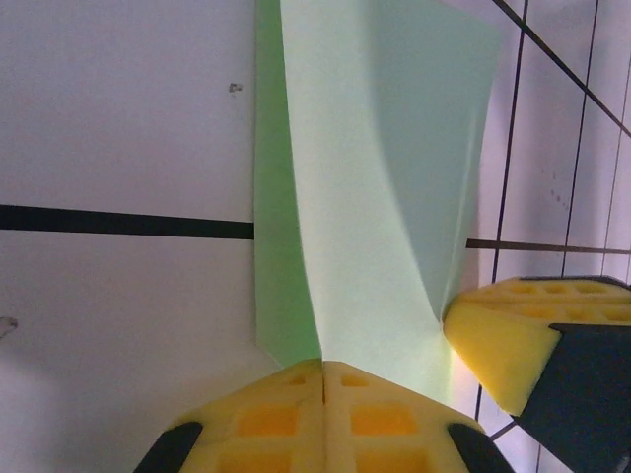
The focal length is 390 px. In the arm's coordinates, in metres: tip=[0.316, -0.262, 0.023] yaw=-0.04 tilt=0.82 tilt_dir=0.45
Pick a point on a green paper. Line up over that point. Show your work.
Green paper: pixel (286, 325)
Going straight down, the gripper lands at: (285, 363)
Offset right in the picture ≈ 0.001 m
Offset up in the picture ≈ 0.010 m
Picture right, in the arm's axes = (cos(yaw), sin(yaw)) = (cos(-0.04), sin(-0.04)) = (0.999, -0.040)
Picture up, in the arm's axes = (-sin(yaw), cos(yaw)) = (0.040, 0.999)
Move = offset right * picture right + offset up * picture up = 0.001 * (0.999, -0.040) + 0.010 * (0.040, 0.999) = (0.001, 0.010) m
Goal = tip + move = (0.316, -0.262) + (0.001, 0.010) = (0.317, -0.252) m
Length of the move = sqrt(0.001^2 + 0.010^2) = 0.010 m
Lined up already (within 0.02 m)? 0.010 < 0.02, so yes
